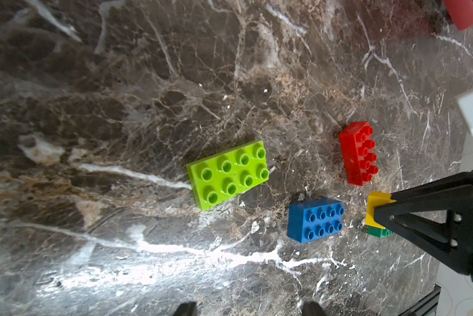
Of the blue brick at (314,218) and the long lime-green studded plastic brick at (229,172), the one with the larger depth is the blue brick.
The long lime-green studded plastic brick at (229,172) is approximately 31 millimeters in width.
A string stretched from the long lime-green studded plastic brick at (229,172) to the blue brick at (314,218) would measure 101 millimeters.
